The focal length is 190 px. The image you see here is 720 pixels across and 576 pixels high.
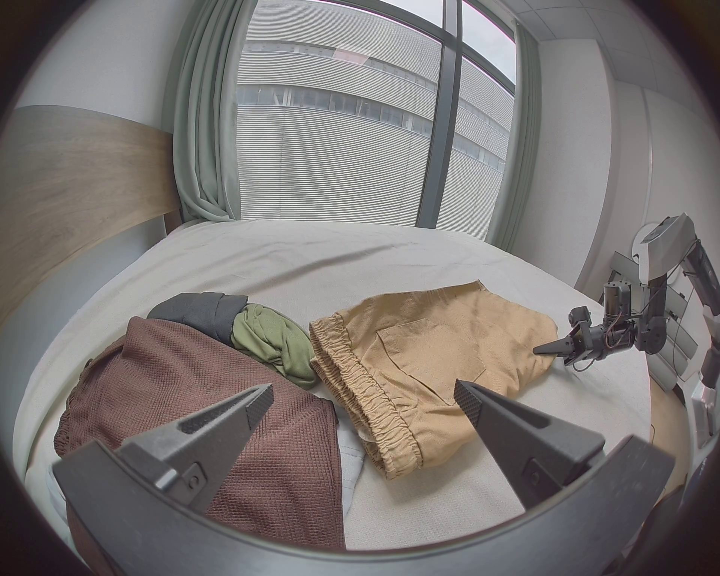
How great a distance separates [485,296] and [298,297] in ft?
1.453

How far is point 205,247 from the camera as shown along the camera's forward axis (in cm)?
50.4

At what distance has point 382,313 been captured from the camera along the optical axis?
250mm

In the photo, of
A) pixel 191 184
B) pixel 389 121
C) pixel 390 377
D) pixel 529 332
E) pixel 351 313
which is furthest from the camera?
pixel 389 121

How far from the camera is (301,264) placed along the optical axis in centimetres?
47.2

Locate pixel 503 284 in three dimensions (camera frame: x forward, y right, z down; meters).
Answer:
(0.552, 0.477, -0.012)

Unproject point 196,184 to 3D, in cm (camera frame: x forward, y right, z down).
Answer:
(66.4, -75.2, -48.1)

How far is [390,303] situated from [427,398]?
136 millimetres

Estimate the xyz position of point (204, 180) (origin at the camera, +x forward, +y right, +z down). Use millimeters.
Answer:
(695, -734, -513)

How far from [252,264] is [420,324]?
40.3 centimetres

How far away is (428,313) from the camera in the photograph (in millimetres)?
323

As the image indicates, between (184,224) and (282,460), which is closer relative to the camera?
(282,460)

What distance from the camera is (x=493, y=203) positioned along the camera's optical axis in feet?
4.967

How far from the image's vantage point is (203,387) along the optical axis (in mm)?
130

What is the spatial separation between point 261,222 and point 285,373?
0.890 metres

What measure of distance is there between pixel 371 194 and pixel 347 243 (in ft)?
2.319

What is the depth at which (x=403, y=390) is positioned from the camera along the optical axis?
16.9 cm

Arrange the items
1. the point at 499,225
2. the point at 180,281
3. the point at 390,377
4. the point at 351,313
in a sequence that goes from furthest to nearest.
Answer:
1. the point at 499,225
2. the point at 180,281
3. the point at 351,313
4. the point at 390,377

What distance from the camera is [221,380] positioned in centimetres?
14.3

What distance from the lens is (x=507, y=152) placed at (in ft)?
4.045

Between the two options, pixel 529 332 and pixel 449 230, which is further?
pixel 449 230

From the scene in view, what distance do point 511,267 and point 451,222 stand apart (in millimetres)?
829

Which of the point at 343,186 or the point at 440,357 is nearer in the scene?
the point at 440,357
